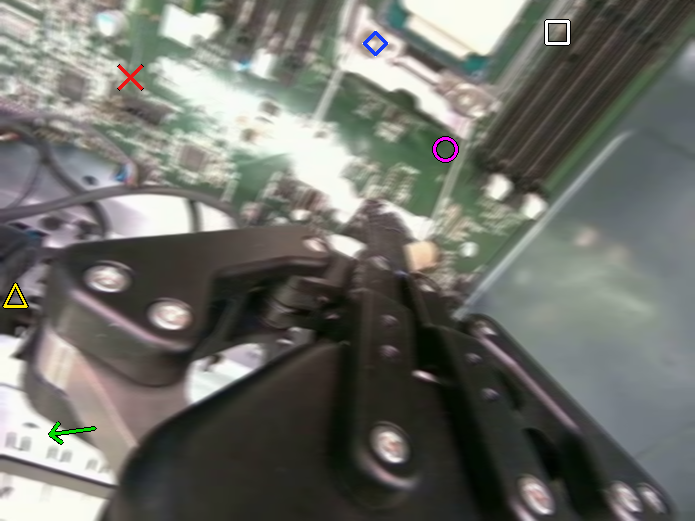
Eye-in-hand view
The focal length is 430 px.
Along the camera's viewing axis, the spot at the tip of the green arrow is 20.0cm out.
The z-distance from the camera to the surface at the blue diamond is 17.2cm.
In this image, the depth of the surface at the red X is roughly 18.7cm.
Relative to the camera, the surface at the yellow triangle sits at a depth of 20.2cm.
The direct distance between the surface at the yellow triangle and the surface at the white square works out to 26.7cm.
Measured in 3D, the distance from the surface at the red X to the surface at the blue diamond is 10.7cm.
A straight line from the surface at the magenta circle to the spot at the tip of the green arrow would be 22.9cm long.
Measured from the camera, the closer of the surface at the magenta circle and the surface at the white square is the surface at the white square.
